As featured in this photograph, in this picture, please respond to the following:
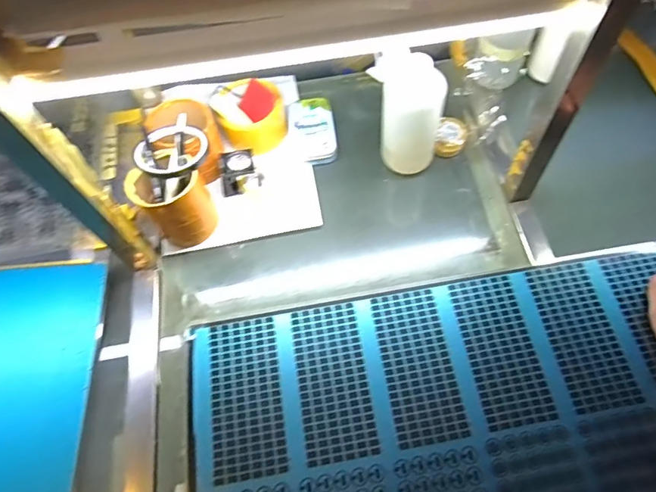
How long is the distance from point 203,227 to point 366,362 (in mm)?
273

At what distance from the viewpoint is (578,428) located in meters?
0.483

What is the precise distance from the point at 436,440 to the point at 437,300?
16.2cm

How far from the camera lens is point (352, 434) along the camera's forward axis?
19.52 inches

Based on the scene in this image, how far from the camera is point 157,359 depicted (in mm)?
554

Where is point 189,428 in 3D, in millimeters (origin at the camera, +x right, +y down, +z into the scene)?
(-152, 202, 515)

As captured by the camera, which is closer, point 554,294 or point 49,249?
point 554,294

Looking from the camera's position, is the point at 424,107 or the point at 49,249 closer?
the point at 424,107

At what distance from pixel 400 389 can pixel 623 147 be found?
0.559m

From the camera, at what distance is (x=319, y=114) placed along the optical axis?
0.689m

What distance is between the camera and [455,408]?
1.639ft

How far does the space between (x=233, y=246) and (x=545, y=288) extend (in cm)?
40.9

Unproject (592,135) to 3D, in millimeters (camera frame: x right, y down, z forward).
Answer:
(459, -193, 770)

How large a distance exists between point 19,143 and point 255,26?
0.216 meters

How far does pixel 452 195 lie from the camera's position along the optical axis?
65.2cm

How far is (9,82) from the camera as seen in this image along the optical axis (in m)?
0.368

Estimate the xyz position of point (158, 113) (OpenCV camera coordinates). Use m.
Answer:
(-0.226, -0.178, 0.627)

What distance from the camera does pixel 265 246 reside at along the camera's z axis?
62.8 centimetres

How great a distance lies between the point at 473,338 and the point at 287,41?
380 millimetres

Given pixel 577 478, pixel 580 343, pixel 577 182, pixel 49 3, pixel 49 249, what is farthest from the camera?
pixel 577 182

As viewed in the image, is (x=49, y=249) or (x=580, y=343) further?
(x=49, y=249)

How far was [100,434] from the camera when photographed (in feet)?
1.698

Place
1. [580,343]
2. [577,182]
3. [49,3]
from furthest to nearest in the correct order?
[577,182] → [580,343] → [49,3]
